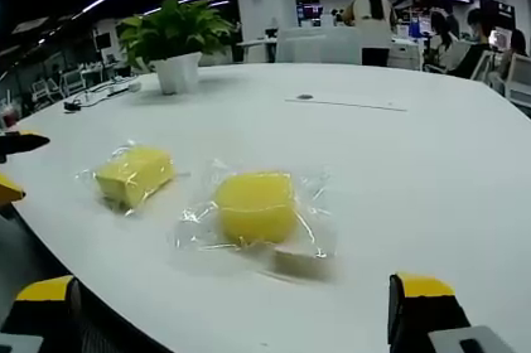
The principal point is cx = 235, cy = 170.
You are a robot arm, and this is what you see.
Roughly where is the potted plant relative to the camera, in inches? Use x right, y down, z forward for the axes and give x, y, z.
(-7.6, -15.1, 28.6)
